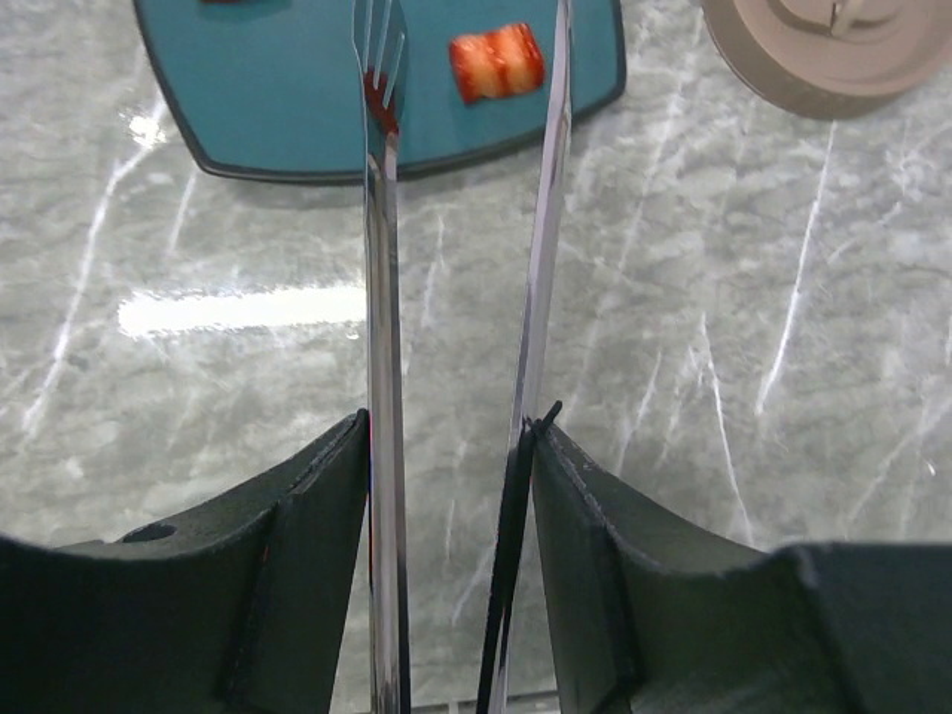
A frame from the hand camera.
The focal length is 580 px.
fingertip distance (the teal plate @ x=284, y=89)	0.158m
